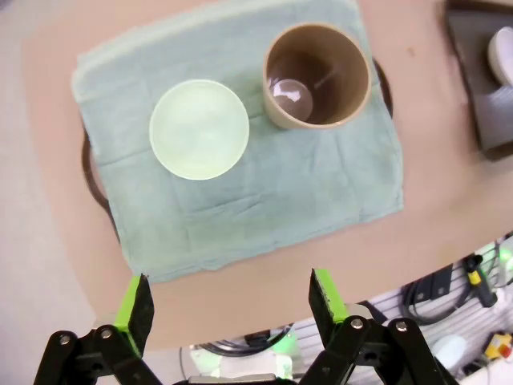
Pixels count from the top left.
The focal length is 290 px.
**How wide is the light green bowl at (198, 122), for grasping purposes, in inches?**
approx. 4.6 inches

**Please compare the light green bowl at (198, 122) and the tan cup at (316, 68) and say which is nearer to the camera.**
the tan cup

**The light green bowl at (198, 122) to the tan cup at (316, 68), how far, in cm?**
approx. 15.4 centimetres

